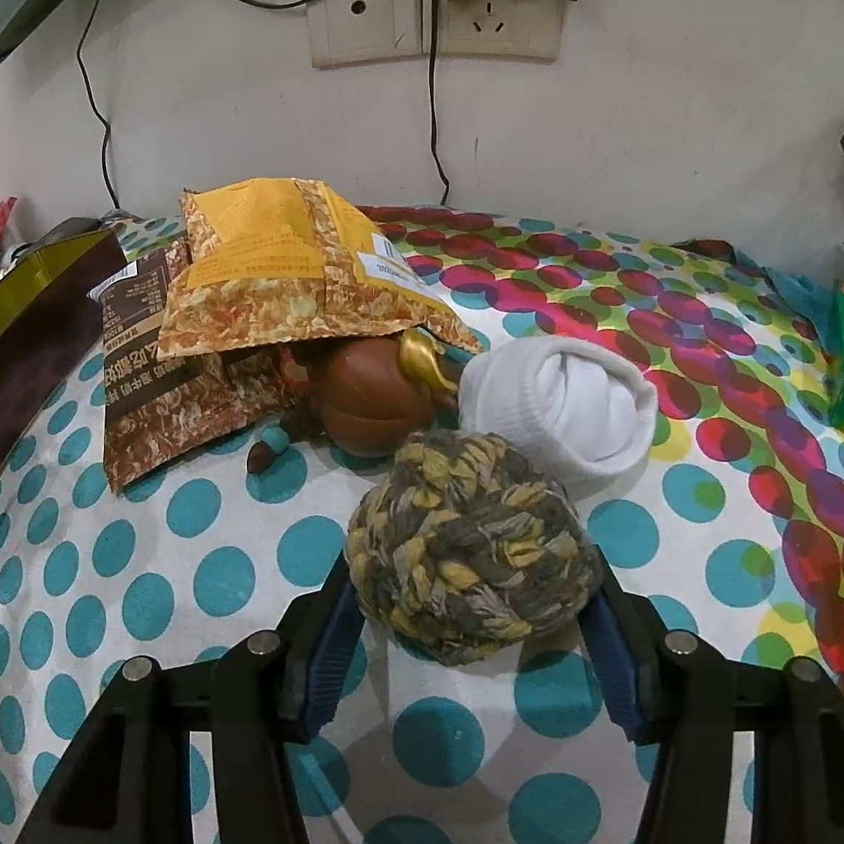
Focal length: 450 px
1. What is the distance between the camera and the yellow-and-brown snack packet at <290, 261>? Use a full sentence.
The camera sees the yellow-and-brown snack packet at <290, 261> at a depth of 12.3 cm.
2. I'm wondering whether the woven ball at <469, 552> is less wide than 3 cm. (yes/no)
no
